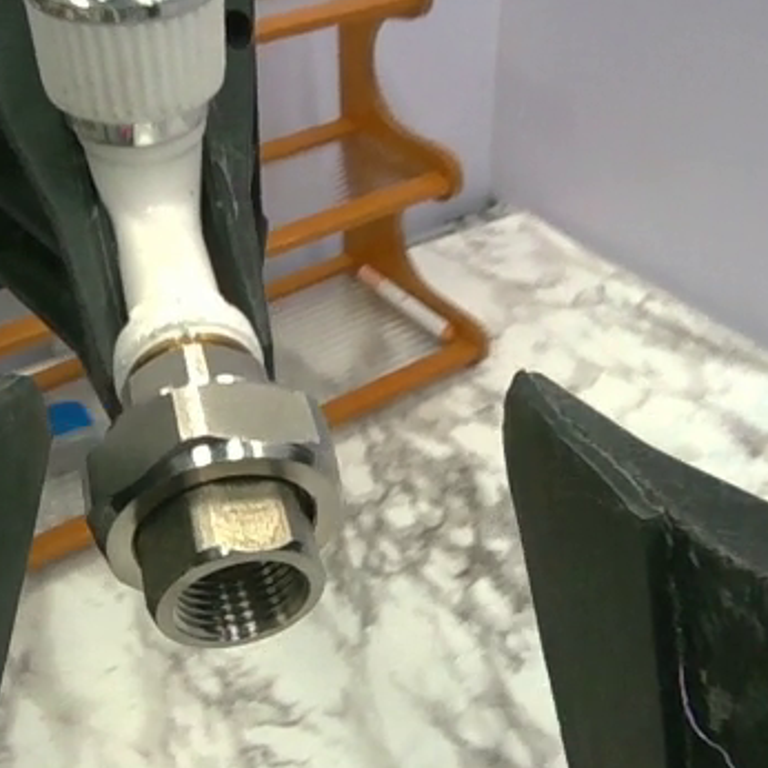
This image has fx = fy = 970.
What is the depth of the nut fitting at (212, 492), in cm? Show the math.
Actual size ~ 4.8 cm
Endpoints: (175, 344), (249, 639)
Size in the image = sqrt((249 - 175)**2 + (639 - 344)**2) = 304 px
Distance = focal length * actual size / size in the image = 970 * 4.8 / 304 = 15.3 cm
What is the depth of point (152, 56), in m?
0.18
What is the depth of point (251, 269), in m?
0.21
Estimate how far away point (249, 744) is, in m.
0.52
